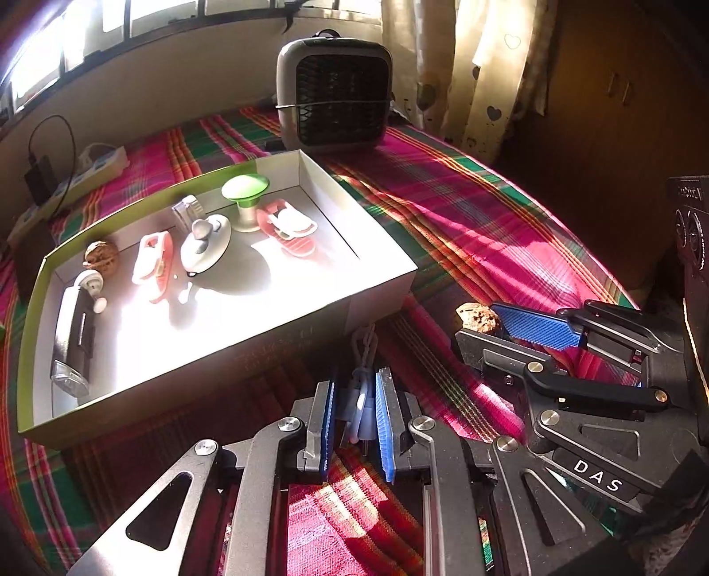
Is the camera closer to pixel (251,193) than to pixel (202,344)?
[A] Yes
[B] No
B
Is the camera closer to pixel (224,296) than to pixel (290,142)?
[A] No
[B] Yes
B
Is the camera closer to pixel (436,229) than to pixel (273,344)?
[A] No
[B] Yes
A
